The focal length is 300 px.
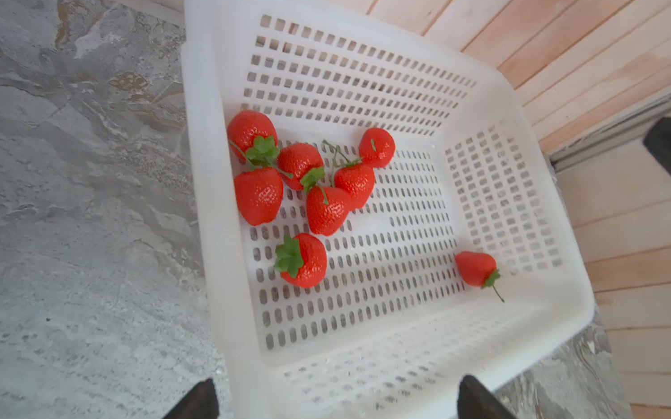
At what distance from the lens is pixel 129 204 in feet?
0.694

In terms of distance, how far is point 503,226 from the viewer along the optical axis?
320 mm

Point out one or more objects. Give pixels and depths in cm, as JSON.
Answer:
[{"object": "strawberries", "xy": [301, 166], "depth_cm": 24.6}]

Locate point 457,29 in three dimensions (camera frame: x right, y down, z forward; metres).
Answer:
(0.143, -0.197, 0.361)

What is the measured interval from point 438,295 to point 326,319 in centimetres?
13.5

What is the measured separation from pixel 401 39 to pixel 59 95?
25.3cm

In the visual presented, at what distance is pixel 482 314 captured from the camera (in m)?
0.291

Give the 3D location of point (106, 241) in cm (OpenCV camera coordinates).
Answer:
(-15.0, 2.0, 19.8)

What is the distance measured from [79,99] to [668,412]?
0.876m

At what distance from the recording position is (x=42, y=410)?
159mm

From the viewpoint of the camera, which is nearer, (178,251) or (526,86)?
(178,251)

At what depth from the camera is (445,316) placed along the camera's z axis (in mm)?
300

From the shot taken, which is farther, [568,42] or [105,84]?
[568,42]

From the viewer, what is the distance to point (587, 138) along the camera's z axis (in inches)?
23.59

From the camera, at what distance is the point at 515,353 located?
0.687 feet

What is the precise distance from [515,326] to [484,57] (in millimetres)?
320

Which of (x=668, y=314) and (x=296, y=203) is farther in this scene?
(x=668, y=314)

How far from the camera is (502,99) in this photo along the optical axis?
0.320 meters
